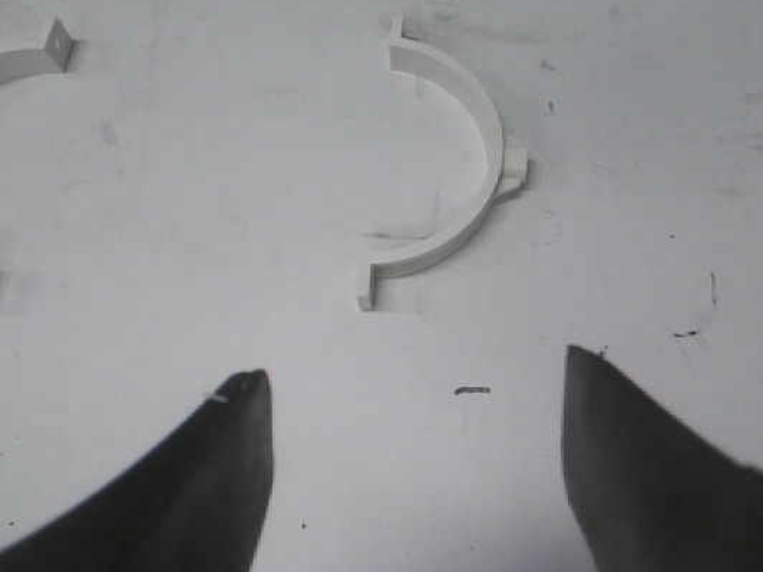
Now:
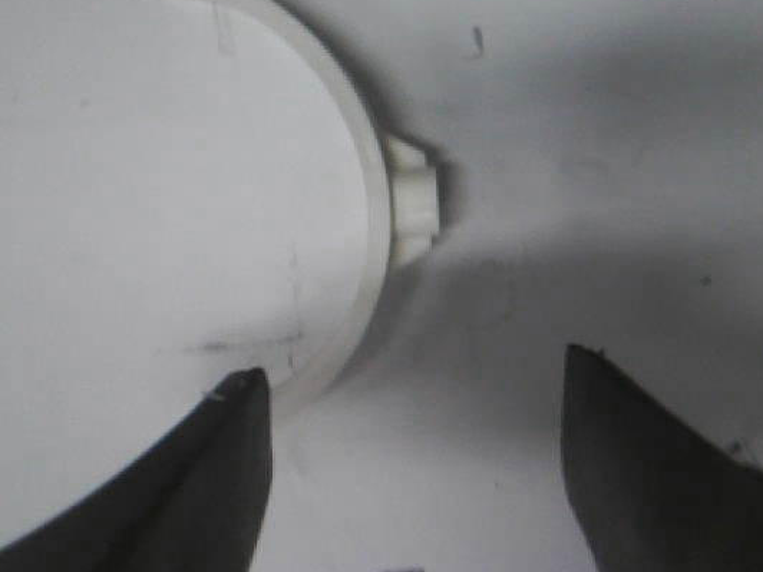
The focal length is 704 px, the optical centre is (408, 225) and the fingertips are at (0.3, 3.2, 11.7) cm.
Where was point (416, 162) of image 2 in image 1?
[516, 147]
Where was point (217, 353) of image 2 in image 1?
[381, 238]
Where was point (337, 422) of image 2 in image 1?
[447, 286]
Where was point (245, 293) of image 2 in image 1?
[404, 209]
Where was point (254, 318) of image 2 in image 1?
[407, 223]
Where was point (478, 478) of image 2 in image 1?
[531, 333]
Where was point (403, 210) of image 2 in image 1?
[508, 162]
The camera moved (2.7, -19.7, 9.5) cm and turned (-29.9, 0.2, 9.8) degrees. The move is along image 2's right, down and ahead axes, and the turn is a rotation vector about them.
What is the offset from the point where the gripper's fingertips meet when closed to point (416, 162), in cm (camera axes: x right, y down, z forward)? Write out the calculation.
Match in image 1: (516, 147)
Lens distortion: small
Without the rotation = (516, 147) rotated by (29.9, -0.2, -9.8) degrees = (484, -312)
Shift in y = -312 - 162 = -474 px
Pixels from centre = -312 - 225 = -537 px
Depth = (focal length * move down - pixels from centre * move ahead) / shift = (704 * (-19.7) - (-537) * 9.5) / (-474) = (-13868.8 - (-5101.5)) / (-474) = -8767.3 / (-474) = 18.5 cm
Right of the camera = (x - centre x) * depth / focal length = (416 - 408) * 18.5 / 704 = 0.2 cm
Down from the camera = (y - centre y) * depth / focal length = (162 - 225) * 18.5 / 704 = -1.7 cm
Offset = (right, down, depth) - fingertips = (0.2, -1.7, 18.5) - (0.3, 3.2, 11.7) = (-0.1, -4.9, 6.8) cm
Between the fingers? no
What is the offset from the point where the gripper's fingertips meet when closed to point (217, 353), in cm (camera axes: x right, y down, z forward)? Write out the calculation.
Match in image 1: (381, 238)
Lens distortion: small
Without the rotation = (381, 238) rotated by (29.9, -0.2, -9.8) degrees = (343, -155)
Shift in y = -155 - 353 = -508 px
Pixels from centre = -155 - 225 = -380 px
Depth = (focal length * move down - pixels from centre * move ahead) / shift = (704 * (-19.7) - (-380) * 9.5) / (-508) = (-13868.8 - (-3610)) / (-508) = -10258.8 / (-508) = 20.2 cm
Right of the camera = (x - centre x) * depth / focal length = (217 - 408) * 20.2 / 704 = -5.5 cm
Down from the camera = (y - centre y) * depth / focal length = (353 - 225) * 20.2 / 704 = 3.7 cm
Offset = (right, down, depth) - fingertips = (-5.5, 3.7, 20.2) - (0.3, 3.2, 11.7) = (-5.8, 0.5, 8.5) cm
Between the fingers? no
